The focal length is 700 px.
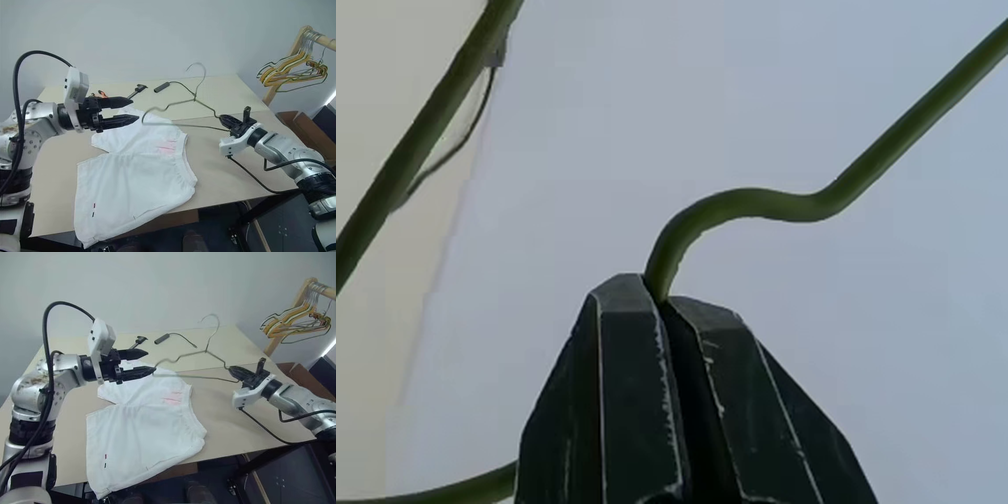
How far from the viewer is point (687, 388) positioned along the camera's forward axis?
73 mm

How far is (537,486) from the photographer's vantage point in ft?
0.20

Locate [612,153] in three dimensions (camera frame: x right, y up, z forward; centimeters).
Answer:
(-5.7, 9.4, 67.0)

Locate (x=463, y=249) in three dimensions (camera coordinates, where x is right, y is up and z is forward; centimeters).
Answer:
(-20.2, 0.3, 66.8)

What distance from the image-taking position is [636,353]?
2.86 inches

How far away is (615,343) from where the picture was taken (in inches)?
2.90

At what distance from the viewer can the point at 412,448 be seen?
0.67m

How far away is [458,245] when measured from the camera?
667 millimetres

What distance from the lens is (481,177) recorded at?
2.183ft

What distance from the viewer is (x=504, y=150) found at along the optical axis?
665 mm

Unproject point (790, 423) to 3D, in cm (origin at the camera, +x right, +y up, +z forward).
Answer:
(1.1, -1.6, 6.7)

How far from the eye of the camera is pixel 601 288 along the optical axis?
0.09 m
